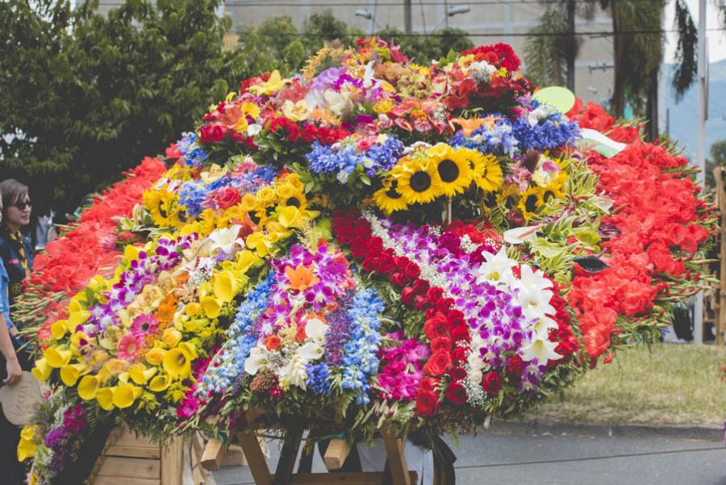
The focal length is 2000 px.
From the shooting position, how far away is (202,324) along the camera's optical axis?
7.17 m

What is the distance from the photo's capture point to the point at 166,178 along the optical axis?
30.4ft

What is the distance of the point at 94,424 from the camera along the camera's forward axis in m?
7.27

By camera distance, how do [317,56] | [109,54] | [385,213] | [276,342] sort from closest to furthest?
[276,342] < [385,213] < [317,56] < [109,54]

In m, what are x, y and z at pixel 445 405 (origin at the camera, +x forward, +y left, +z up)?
(6.49, -0.27, -0.53)

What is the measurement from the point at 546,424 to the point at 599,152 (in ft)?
25.0

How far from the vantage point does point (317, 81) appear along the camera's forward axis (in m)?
8.87

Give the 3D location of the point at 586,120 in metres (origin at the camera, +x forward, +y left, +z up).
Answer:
(10.26, -1.15, 0.62)

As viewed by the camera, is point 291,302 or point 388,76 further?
point 388,76

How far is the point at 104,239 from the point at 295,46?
70.1ft

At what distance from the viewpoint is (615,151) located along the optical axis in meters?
9.41

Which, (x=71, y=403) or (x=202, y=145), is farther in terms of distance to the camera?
(x=202, y=145)

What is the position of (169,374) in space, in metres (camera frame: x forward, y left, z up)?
(6.88, 0.66, -0.45)

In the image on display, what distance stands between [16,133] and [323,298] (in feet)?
64.0

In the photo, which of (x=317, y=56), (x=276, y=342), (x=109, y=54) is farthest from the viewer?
(x=109, y=54)

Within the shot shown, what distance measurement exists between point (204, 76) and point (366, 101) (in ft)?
54.3

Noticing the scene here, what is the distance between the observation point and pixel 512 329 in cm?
664

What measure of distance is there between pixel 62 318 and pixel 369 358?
1808 mm

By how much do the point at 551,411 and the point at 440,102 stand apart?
9070 millimetres

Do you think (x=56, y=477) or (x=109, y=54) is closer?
(x=56, y=477)

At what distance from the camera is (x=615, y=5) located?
58.2 meters

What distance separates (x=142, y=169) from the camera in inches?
421

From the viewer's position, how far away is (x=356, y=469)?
30.1 feet
